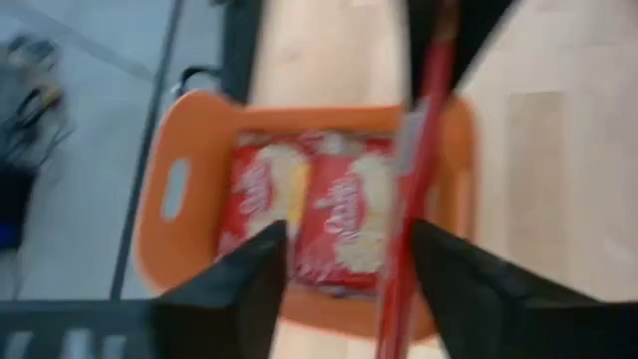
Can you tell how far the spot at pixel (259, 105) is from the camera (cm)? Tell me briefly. The distance from the camera to the spot at pixel (259, 105) is 41.7 cm.
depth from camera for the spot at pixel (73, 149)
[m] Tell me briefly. From the lens, the spot at pixel (73, 149) is about 1.855 m away.
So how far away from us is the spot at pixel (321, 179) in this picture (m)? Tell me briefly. The distance from the camera to the spot at pixel (321, 179) is 0.324 m.
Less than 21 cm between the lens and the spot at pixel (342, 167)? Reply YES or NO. NO
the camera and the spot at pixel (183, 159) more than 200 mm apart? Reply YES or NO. YES
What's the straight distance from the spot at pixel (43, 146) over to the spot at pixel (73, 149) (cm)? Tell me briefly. Going straight from the spot at pixel (43, 146) to the spot at pixel (73, 149) covers 27.3 cm.
